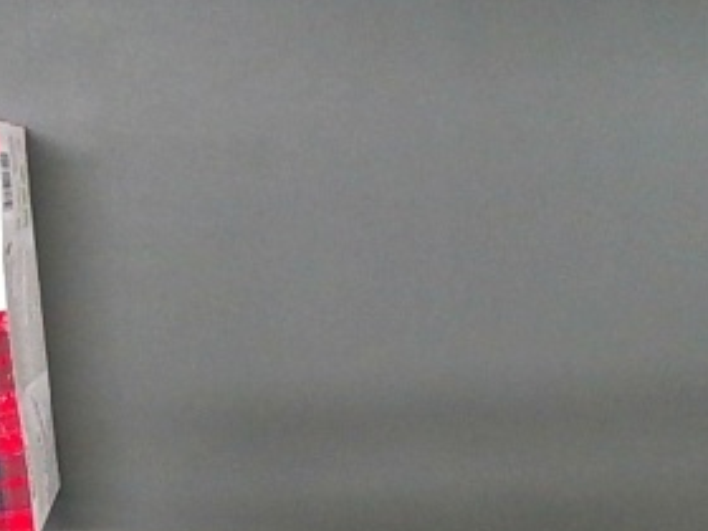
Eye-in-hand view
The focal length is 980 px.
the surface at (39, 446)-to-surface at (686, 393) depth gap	0.082 m
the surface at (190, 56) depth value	0.508 m
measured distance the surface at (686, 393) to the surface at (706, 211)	0.100 m
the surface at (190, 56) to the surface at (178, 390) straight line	0.178 m
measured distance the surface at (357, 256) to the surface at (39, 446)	0.198 m
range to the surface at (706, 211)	0.567 m
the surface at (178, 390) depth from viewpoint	0.530 m
